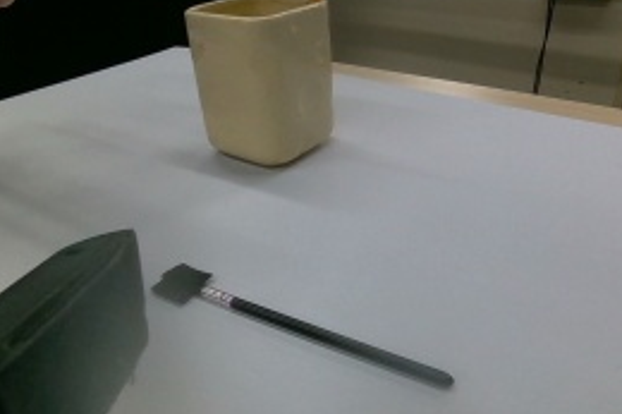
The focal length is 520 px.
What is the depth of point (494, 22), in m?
1.477
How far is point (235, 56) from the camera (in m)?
0.349
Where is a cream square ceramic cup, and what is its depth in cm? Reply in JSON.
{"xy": [254, 32], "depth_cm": 33.3}
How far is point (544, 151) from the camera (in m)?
0.394
